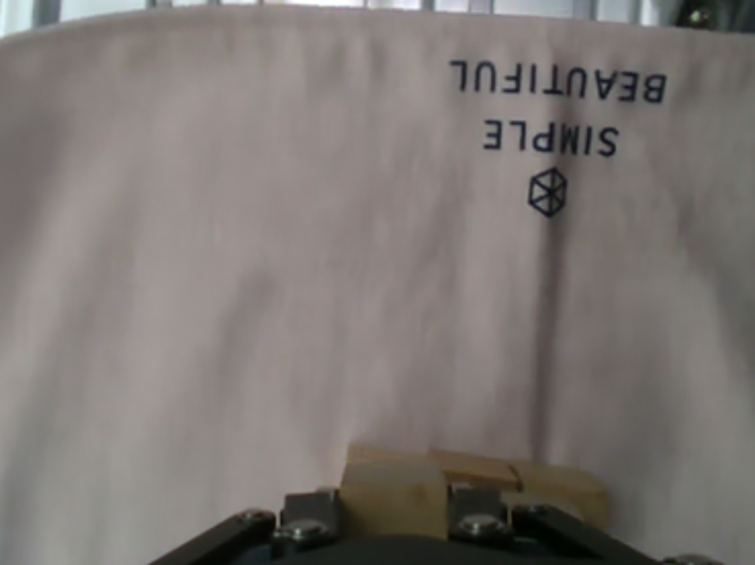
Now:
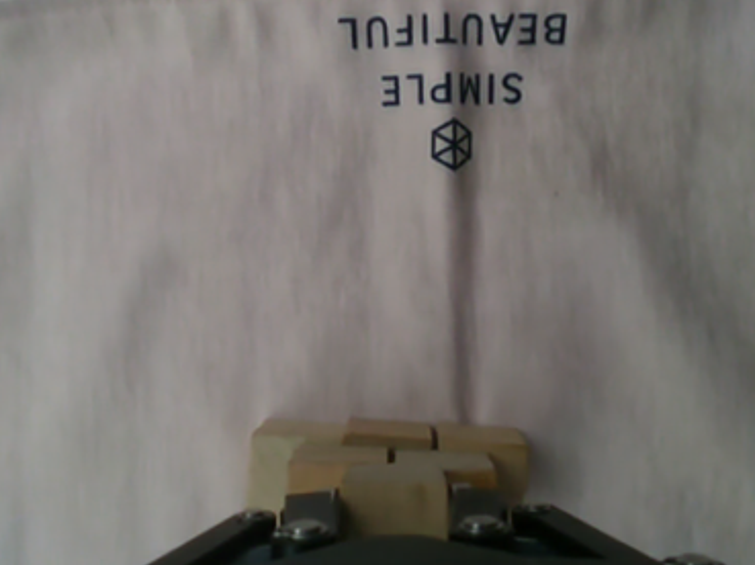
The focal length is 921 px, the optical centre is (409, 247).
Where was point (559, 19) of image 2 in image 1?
[659, 80]
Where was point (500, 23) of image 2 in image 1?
[603, 79]
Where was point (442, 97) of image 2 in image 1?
[544, 146]
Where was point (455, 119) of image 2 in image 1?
[554, 168]
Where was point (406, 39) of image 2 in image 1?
[513, 87]
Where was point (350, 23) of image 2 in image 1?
[461, 66]
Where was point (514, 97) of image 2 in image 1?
[609, 150]
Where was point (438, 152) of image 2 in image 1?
[535, 199]
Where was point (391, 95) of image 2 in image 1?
[493, 138]
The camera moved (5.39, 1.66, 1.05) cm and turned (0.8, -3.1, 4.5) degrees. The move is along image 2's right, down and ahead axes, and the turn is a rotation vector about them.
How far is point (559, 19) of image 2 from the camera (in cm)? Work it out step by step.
In image 1: (659, 80)
Lens distortion: small
Without the rotation = (659, 80) rotated by (-0.8, 3.1, -4.5) degrees = (699, 69)
Parallax in x = 699 - 559 = 140 px
Pixels from centre = 699 - 409 = 290 px
Depth = (focal length · move right - pixels from centre · move ahead) / parallax = (921 · 5.39 - 290 · 1.05) / 140 = (4964.19 - 304.5) / 140 = 4659.69 / 140 = 33.3 cm
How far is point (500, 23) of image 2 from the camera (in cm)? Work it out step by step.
In image 1: (603, 79)
Lens distortion: small
Without the rotation = (603, 79) rotated by (-0.8, 3.1, -4.5) degrees = (642, 73)
Parallax in x = 642 - 500 = 142 px
Pixels from centre = 642 - 409 = 233 px
Depth = (focal length · move right - pixels from centre · move ahead) / parallax = (921 · 5.39 - 233 · 1.05) / 142 = (4964.19 - 244.65) / 142 = 4719.54 / 142 = 33.2 cm
